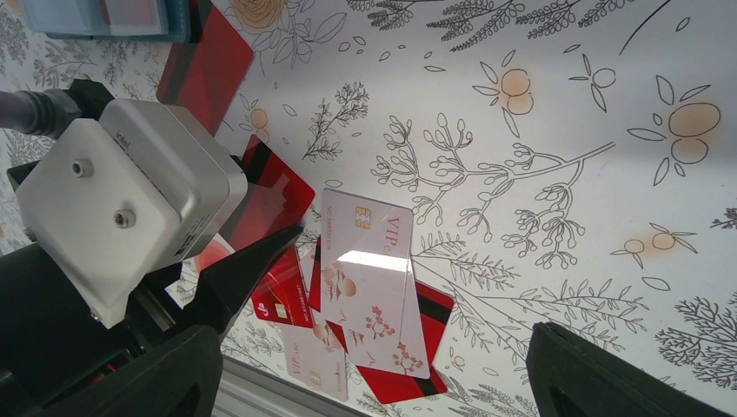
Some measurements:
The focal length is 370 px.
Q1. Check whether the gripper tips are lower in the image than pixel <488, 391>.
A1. No.

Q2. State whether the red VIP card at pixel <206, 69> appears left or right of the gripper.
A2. Left.

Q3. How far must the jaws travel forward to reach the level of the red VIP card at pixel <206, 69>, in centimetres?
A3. About 16.0 centimetres.

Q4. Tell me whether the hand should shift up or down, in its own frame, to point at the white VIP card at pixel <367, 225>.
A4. Down.

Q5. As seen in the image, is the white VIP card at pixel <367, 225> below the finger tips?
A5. No.

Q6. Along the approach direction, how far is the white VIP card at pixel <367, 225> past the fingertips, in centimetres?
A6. About 10.5 centimetres.

